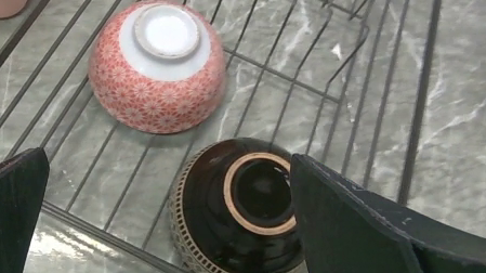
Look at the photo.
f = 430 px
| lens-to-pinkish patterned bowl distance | 30.5cm. |
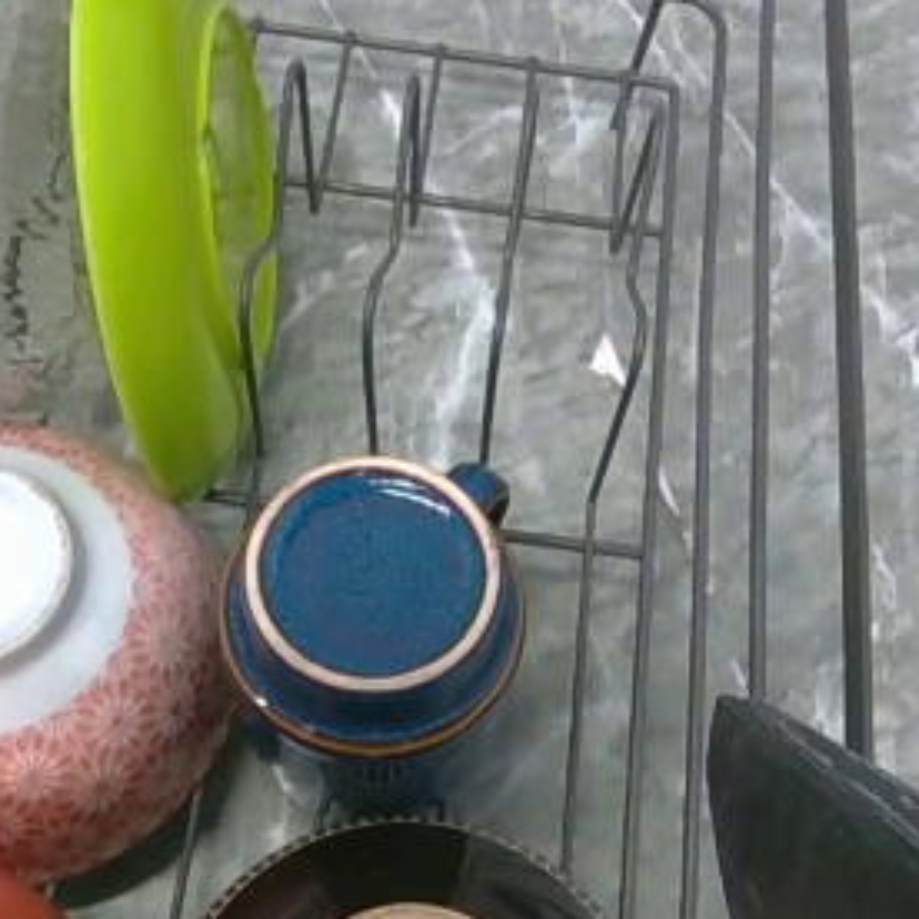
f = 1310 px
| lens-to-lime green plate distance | 26.7cm. |
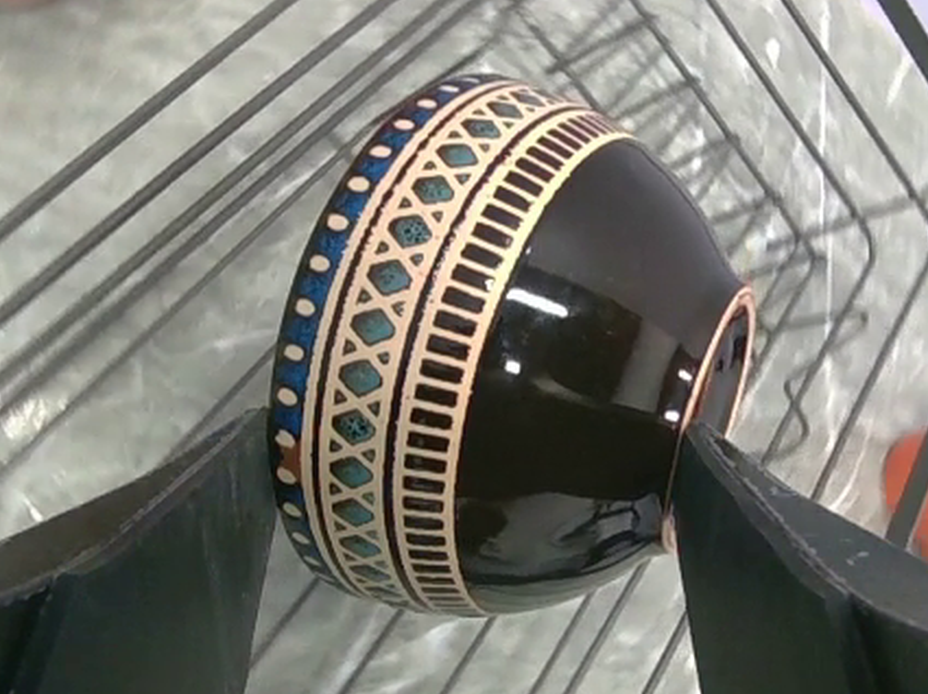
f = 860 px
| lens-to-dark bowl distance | 12.8cm. |
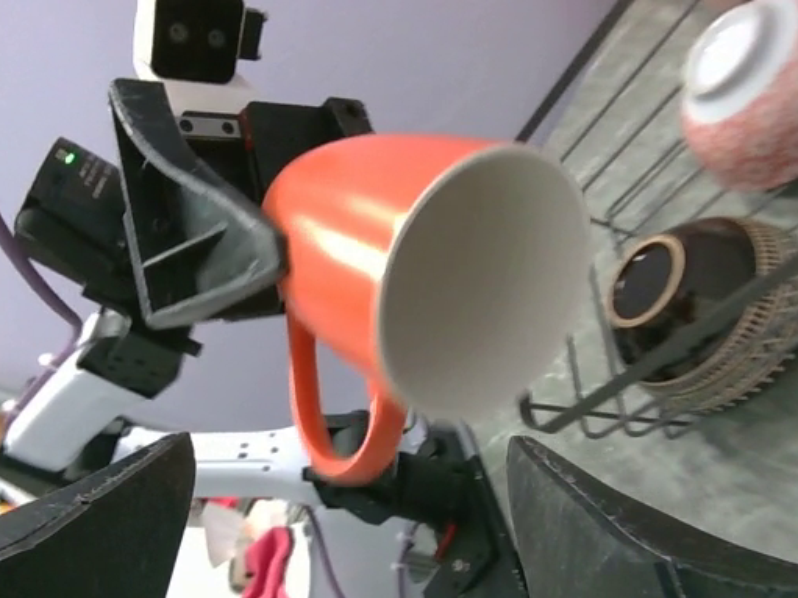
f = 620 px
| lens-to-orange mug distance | 16.8cm. |
